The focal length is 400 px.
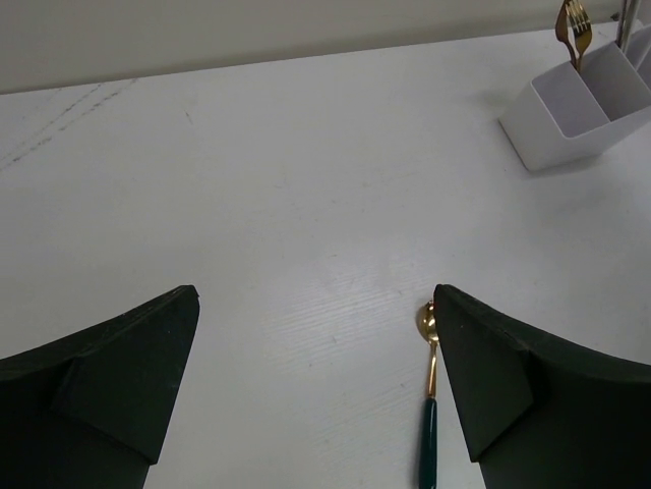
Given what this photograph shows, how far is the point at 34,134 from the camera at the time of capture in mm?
414

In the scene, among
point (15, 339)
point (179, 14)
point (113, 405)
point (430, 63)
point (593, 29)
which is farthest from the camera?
point (593, 29)

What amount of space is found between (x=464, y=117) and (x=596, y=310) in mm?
291

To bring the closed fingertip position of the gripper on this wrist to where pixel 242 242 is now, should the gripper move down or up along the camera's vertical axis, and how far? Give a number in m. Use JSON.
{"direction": "up", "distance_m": 0.024}

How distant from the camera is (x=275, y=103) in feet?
1.59

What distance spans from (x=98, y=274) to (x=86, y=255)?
0.02m

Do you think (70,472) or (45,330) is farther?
(45,330)

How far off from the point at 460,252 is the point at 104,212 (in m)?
0.38

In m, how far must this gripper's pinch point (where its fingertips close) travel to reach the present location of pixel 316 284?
0.26

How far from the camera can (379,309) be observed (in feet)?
1.36

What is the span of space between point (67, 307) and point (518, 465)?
39.1 cm

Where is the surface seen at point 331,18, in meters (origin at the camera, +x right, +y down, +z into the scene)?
(0.003, -0.289, 0.494)

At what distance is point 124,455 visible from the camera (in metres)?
0.10

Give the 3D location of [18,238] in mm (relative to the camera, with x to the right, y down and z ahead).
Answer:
(-294, -11, 373)

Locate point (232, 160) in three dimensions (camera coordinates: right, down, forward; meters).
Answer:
(-0.108, -0.100, 0.446)

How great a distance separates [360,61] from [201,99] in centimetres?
21.9

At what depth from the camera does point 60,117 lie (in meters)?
0.43

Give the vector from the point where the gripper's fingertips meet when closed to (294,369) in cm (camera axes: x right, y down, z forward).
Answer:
(-2.6, 9.6, 22.8)

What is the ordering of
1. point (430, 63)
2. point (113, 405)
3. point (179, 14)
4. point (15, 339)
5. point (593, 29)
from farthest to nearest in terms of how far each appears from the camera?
point (593, 29)
point (430, 63)
point (179, 14)
point (15, 339)
point (113, 405)

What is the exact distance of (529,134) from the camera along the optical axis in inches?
19.72

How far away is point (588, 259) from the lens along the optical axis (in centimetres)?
48.9

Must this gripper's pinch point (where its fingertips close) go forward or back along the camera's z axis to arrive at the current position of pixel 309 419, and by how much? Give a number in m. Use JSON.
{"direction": "forward", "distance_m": 0.214}

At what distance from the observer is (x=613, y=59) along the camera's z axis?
476mm

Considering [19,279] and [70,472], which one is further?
[19,279]

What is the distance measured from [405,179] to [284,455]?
0.32 metres

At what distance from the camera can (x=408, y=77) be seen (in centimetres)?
54.3
